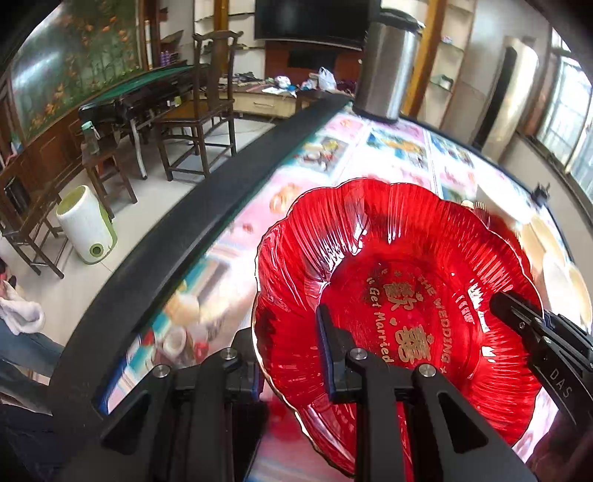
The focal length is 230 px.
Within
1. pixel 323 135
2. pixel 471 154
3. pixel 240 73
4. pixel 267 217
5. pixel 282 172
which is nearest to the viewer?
pixel 267 217

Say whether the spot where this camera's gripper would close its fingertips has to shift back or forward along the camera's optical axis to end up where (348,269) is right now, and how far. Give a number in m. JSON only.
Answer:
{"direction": "forward", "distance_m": 0.036}

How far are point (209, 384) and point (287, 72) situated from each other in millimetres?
2747

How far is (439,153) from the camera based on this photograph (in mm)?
403

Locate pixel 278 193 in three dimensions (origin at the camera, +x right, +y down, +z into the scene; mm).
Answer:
(-17, -65, 252)

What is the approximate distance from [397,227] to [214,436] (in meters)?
0.187

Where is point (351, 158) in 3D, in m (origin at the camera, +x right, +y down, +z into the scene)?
(0.086, -0.140, 0.320)

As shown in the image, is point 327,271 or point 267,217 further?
point 267,217

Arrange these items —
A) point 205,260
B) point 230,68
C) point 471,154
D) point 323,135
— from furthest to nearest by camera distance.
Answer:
point 230,68 → point 471,154 → point 323,135 → point 205,260

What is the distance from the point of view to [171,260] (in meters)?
0.187

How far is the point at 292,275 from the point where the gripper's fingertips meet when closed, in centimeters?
2.2

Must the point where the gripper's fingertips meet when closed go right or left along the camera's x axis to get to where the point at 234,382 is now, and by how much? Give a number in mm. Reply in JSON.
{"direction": "left", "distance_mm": 20}

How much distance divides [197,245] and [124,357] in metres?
0.123

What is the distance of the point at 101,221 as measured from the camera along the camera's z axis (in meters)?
0.938

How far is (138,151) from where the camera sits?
50.83 inches

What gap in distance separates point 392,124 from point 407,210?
42.6 cm

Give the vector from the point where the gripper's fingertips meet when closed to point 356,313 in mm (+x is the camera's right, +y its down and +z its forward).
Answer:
(42, 7, 14)

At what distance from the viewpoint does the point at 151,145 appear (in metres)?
1.765

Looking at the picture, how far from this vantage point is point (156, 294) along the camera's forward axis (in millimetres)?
165

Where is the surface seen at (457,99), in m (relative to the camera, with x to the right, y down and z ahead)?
(1.546, -1.442, 1.383)

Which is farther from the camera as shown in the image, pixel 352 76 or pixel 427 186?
pixel 352 76

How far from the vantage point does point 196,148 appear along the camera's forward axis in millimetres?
1563

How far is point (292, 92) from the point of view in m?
1.817

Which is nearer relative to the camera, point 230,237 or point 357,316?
point 357,316

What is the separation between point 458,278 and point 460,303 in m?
0.023

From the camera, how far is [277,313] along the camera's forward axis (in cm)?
11.7

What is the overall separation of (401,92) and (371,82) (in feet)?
0.271
